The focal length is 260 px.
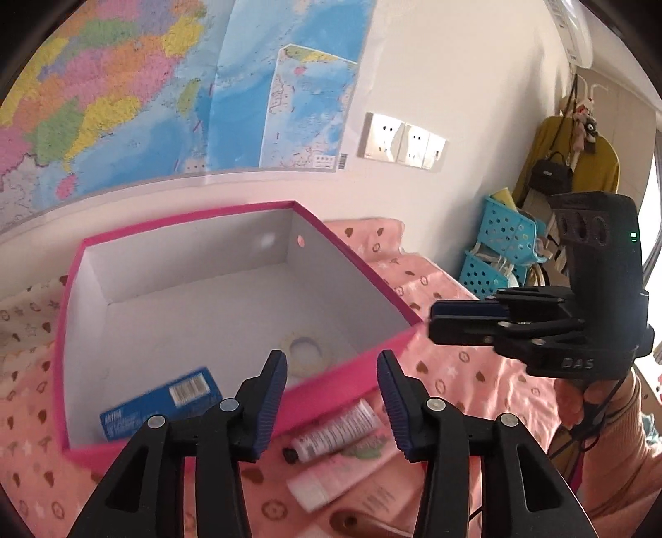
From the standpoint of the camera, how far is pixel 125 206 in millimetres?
231

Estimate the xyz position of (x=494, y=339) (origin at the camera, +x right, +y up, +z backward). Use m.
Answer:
(0.093, -0.028, -0.123)

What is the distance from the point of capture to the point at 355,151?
15.02 inches

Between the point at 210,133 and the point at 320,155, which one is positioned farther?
the point at 320,155

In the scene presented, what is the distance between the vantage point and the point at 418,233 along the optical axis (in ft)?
2.062

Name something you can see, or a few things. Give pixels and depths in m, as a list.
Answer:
- box (351, 368): 0.170 m

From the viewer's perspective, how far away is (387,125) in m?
0.371

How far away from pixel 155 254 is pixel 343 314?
24.8cm

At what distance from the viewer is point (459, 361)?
31.8cm

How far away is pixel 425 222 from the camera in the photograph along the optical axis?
2.017 feet

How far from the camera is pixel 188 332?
0.262 meters

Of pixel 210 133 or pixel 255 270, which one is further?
pixel 255 270

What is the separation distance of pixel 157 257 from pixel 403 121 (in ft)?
1.508

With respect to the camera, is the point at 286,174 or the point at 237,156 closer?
the point at 237,156

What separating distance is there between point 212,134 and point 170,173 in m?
0.071

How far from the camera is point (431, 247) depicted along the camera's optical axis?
707mm

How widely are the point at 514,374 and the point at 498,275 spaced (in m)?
0.562

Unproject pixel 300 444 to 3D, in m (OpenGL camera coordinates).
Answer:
(-0.026, -0.129, -0.185)
